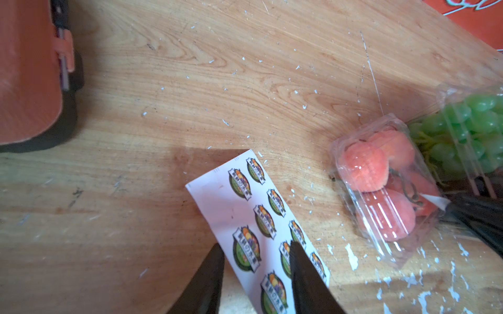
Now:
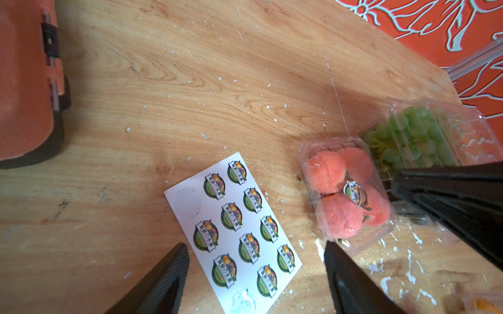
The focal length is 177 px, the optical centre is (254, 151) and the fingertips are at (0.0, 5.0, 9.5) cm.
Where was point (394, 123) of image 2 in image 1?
[452, 114]
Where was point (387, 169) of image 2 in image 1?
[435, 168]
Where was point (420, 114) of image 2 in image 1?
[487, 103]
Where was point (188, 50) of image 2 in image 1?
[209, 26]
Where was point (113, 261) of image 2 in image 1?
[129, 257]
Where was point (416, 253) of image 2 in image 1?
[460, 266]
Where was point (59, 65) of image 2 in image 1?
[69, 37]
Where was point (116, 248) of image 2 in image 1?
[131, 243]
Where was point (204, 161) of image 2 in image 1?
[226, 151]
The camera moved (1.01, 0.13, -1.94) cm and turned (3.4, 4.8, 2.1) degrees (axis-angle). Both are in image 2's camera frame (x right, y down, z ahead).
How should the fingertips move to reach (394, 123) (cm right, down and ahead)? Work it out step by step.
Match in image 1: (452, 114)
Lens distortion: small
Corrected for the turn = (452, 114) rotated by (-3.4, -4.8, -2.1) degrees = (418, 121)
Shift in x = 418 - 394 = 24 px
Pixels from centre = 418 - 254 = 164 px
Depth = (focal length * move right - pixels from centre * move ahead) / shift = (177 * 1.01 - 164 * (-1.94)) / 24 = (178.77 - (-318.16)) / 24 = 496.93 / 24 = 20.7 cm
Right of the camera ≈ 16.5 cm
Down from the camera ≈ -3.1 cm
Offset = (right, down, depth) - fingertips = (16.5, -3.1, 20.7) - (0.0, 5.0, 9.5) = (16.5, -8.1, 11.2) cm
Is that point where the fingertips would close? no
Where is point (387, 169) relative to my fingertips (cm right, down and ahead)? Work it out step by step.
Match in image 1: (435, 168)
Lens distortion: small
Corrected for the turn = (435, 168) rotated by (-3.4, -4.8, -2.1) degrees = (409, 171)
Shift in x = 409 - 387 = 22 px
Pixels from centre = 409 - 254 = 155 px
Depth = (focal length * move right - pixels from centre * move ahead) / shift = (177 * 1.01 - 155 * (-1.94)) / 22 = (178.77 - (-300.7)) / 22 = 479.47 / 22 = 21.8 cm
Right of the camera ≈ 16.5 cm
Down from the camera ≈ 2.0 cm
Offset = (right, down, depth) - fingertips = (16.5, 2.0, 21.8) - (0.0, 5.0, 9.5) = (16.5, -3.0, 12.3) cm
Is that point where the fingertips would close? no
